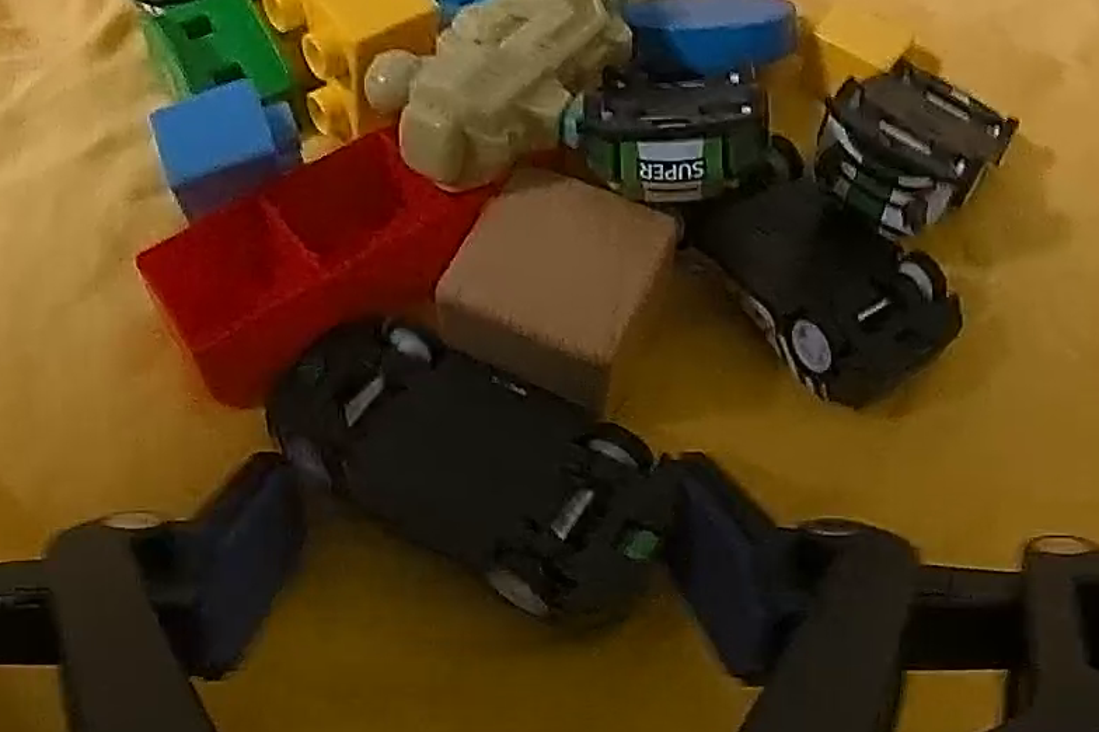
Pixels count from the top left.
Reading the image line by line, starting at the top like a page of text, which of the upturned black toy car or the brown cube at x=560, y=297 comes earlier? the brown cube
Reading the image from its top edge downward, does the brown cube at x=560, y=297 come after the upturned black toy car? no
